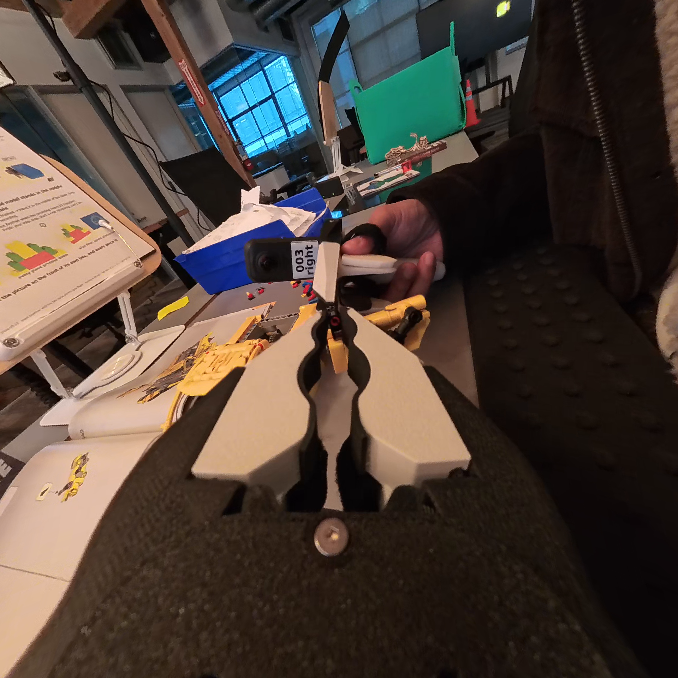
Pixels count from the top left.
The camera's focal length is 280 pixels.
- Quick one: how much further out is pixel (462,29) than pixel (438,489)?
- 154.3 inches.
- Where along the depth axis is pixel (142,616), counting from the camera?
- 1.6 inches.
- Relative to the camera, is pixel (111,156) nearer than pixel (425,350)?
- No.
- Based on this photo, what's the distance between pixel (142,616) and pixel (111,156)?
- 214.4 inches.
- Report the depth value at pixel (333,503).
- 7.4 inches.
